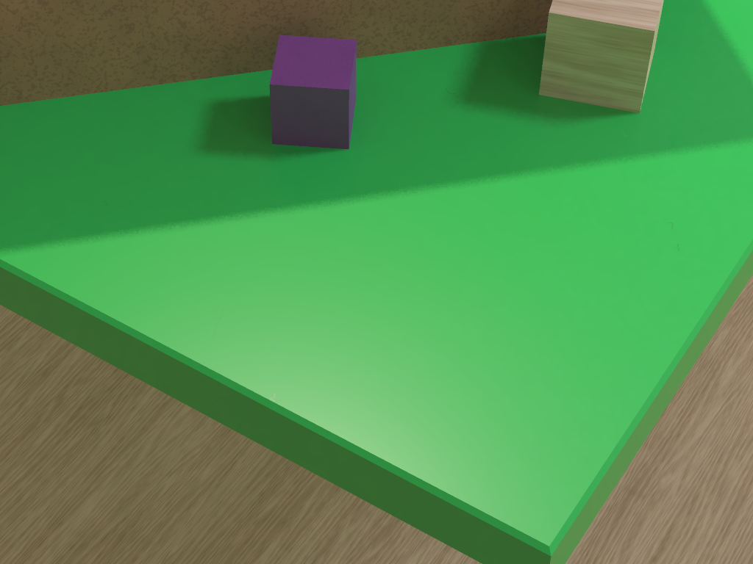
Could you tell me how far apart pixel 103,175 and the block at 600,51 really are?
=> 21.9 cm
From the camera, how far is the block at 600,51?
=> 66.0 cm
How far does pixel 45,463 sit from pixel 34,203?
=> 78.2 cm
